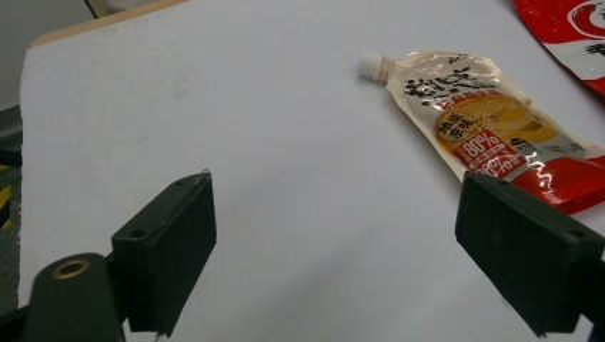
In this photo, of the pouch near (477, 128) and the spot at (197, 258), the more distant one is the pouch near (477, 128).
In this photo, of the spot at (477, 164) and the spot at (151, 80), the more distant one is the spot at (151, 80).
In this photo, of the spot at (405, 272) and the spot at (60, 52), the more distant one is the spot at (60, 52).
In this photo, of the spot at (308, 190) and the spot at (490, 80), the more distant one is the spot at (490, 80).
